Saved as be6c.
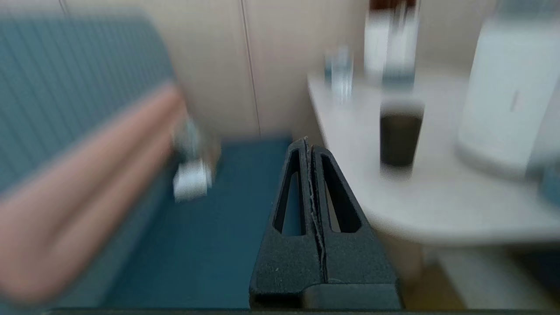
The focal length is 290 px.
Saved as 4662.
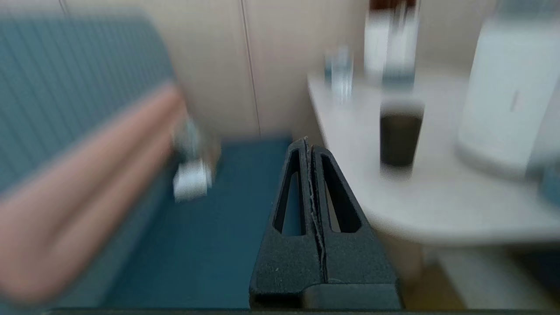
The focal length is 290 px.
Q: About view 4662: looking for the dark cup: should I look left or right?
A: Right
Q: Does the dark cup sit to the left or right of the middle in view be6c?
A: Right
